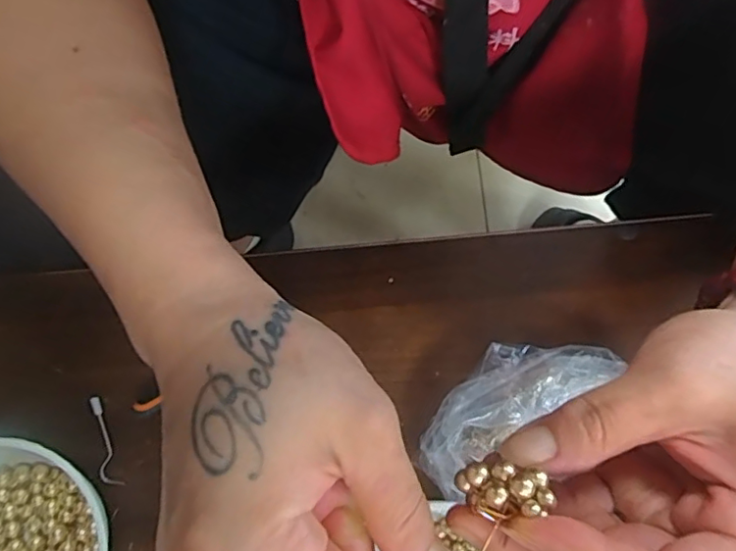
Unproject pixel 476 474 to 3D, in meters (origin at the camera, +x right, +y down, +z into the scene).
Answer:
(0.034, 0.062, 0.177)

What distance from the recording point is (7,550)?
311mm

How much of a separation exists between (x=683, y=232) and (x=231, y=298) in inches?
11.38

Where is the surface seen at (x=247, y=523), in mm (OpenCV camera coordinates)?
(-29, 59, 136)

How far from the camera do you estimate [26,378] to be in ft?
1.109

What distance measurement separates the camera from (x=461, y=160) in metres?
0.832

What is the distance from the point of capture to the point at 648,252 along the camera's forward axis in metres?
0.342

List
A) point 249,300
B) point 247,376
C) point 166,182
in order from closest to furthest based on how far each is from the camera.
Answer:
point 247,376 < point 249,300 < point 166,182

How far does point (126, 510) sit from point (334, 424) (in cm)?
23.2

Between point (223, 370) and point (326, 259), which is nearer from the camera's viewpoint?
point (223, 370)

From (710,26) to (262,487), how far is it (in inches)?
14.53

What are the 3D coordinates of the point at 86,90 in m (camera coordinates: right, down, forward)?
(-0.101, -0.066, 0.204)

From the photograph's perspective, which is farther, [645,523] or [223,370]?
[645,523]

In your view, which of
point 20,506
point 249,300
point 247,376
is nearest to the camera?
point 247,376

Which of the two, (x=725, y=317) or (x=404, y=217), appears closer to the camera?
(x=725, y=317)

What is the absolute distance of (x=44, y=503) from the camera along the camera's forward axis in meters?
0.317

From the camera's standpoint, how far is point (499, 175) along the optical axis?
0.822m

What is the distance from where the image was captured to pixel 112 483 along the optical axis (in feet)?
1.068

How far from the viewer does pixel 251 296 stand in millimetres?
174

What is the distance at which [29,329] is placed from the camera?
1.138 ft

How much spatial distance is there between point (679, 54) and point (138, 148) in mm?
334

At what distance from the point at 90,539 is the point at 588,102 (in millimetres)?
418

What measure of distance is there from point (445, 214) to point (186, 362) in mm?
694
